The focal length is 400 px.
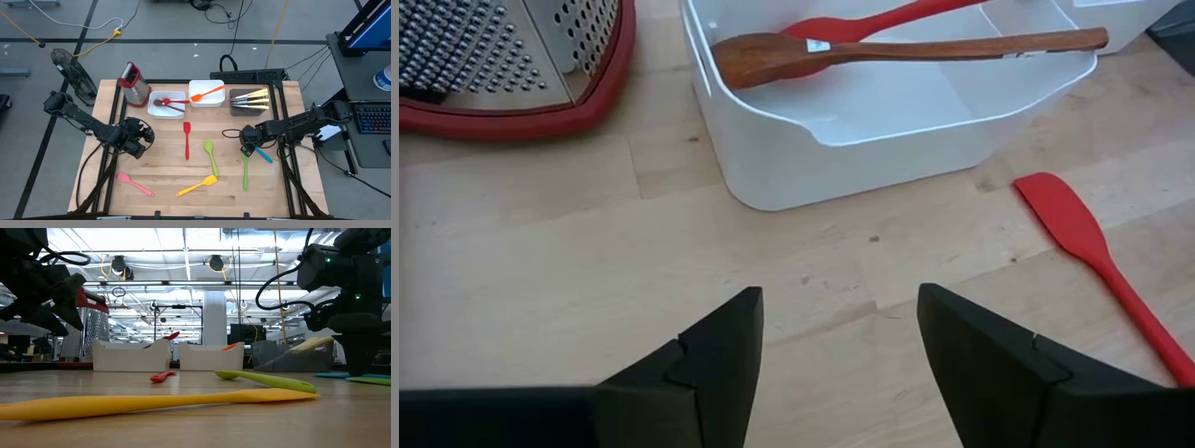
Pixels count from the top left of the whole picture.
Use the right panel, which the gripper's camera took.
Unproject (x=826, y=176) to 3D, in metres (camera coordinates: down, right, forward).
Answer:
(-0.025, 0.013, 0.197)

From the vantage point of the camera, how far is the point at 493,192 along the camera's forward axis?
0.644ft

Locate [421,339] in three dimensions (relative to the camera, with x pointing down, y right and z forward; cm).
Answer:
(4.5, -15.3, 16.1)

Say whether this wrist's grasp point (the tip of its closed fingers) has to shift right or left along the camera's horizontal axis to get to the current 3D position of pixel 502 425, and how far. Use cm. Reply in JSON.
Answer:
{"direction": "left", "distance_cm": 3.7}

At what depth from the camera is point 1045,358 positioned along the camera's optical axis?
65mm

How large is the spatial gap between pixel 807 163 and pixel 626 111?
126 millimetres

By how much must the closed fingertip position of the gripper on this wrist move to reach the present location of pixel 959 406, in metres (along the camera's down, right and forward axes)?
(0.019, 0.023, -0.025)

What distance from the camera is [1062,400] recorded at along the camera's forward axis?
0.181ft

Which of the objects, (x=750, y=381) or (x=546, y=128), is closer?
(x=750, y=381)

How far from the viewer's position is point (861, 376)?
0.186 m

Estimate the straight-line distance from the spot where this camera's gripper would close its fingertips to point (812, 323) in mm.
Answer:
89

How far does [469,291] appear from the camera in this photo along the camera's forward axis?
173 millimetres

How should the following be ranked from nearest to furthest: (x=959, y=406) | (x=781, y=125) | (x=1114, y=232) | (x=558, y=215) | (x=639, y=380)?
(x=639, y=380), (x=959, y=406), (x=781, y=125), (x=558, y=215), (x=1114, y=232)

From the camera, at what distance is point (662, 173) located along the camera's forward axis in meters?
0.219

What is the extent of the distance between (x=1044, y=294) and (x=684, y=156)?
0.218m

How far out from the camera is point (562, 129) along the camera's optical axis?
0.670 ft

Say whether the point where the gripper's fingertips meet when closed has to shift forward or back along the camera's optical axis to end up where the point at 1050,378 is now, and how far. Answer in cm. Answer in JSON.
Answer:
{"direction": "back", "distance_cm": 5.1}

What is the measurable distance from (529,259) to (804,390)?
0.139 m

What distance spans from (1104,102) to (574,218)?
1.292 feet

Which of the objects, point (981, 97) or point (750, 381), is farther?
point (981, 97)

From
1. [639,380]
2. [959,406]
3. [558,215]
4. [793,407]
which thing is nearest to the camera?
[639,380]

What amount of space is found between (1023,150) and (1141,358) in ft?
0.474

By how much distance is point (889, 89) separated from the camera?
0.285 metres

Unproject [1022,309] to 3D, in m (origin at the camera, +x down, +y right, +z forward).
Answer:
(0.045, 0.122, 0.219)

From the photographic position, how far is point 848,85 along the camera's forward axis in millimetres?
278

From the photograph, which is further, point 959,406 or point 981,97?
point 981,97

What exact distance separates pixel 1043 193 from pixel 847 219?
0.451 ft
